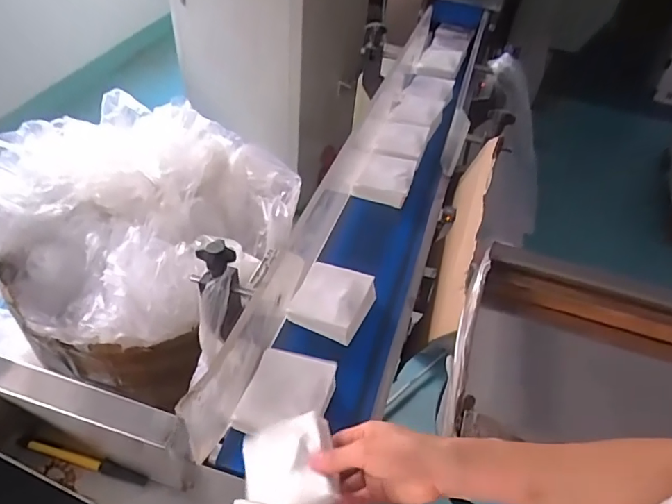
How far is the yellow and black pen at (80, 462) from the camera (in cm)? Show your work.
Edges: (27, 442), (148, 481)
Real size parallel to the image plane ≈ 13.1 cm
Apparent size = √((148 − 27)² + (481 − 442)²) = 127 px
Focal length ≈ 500 px
Depth = focal length × real size / apparent size = 500 × 13.1 / 127 = 51.6 cm
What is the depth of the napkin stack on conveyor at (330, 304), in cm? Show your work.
Edges: (301, 285), (367, 315)
Real size parallel to the image plane ≈ 9.7 cm
Apparent size = √((367 − 301)² + (315 − 285)²) = 72 px
Depth = focal length × real size / apparent size = 500 × 9.7 / 72 = 67.4 cm
